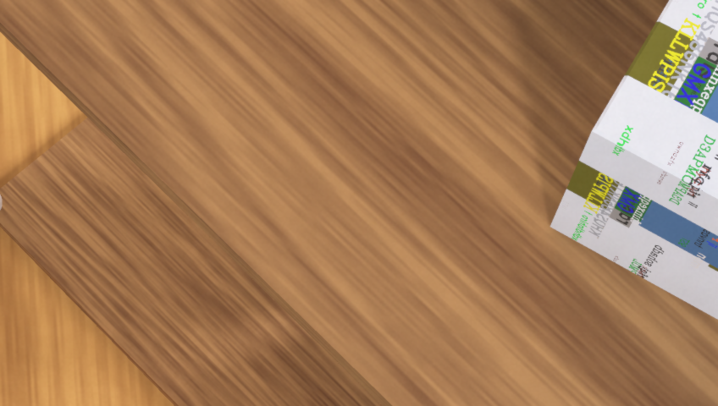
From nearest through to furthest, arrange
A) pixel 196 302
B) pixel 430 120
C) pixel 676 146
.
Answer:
pixel 676 146
pixel 430 120
pixel 196 302

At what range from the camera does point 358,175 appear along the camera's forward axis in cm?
43.8

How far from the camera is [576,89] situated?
1.485 feet

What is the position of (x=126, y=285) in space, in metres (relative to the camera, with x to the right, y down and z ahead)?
(-0.106, 0.038, 0.708)

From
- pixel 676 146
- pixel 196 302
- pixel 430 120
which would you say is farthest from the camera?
pixel 196 302

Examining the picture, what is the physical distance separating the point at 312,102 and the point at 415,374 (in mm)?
86

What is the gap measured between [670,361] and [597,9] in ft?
0.36

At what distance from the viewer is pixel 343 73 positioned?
45.1 centimetres

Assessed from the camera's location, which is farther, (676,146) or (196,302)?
(196,302)

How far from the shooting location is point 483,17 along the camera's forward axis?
18.13 inches

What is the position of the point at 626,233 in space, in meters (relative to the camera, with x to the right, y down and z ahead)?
(0.071, 0.008, 0.412)

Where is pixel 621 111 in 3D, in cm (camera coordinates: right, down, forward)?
(6.4, -2.2, 37.9)

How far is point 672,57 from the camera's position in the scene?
386 mm

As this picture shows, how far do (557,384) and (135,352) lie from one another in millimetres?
319

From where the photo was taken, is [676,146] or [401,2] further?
[401,2]

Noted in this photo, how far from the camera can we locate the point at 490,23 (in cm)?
46.0

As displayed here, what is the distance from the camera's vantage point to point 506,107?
1.473 ft

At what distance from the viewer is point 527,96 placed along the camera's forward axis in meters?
0.45

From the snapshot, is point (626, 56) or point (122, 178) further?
point (122, 178)

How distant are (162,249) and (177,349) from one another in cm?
4.9

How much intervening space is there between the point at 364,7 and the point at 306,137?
0.05 meters

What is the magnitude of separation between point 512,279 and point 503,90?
5.8cm

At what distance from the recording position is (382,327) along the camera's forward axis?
16.56 inches
